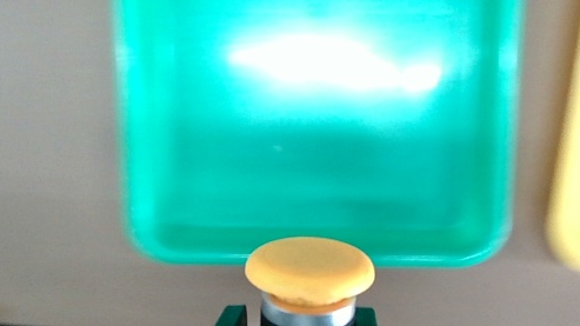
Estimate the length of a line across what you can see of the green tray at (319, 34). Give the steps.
Actual size ≈ 25.4 cm
Edge pixels: (119, 75), (517, 75)
Size in the image = 517 - 119 = 398 px
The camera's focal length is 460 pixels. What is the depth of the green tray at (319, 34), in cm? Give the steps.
Depth = focal length * actual size / size in the image = 460 * 25.4 / 398 = 29.4 cm
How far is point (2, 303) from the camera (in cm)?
34.1
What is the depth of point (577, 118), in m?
0.29
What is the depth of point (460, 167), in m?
0.32
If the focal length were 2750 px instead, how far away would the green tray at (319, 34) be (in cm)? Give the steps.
Depth = focal length * actual size / size in the image = 2750 * 25.4 / 398 = 175.5 cm
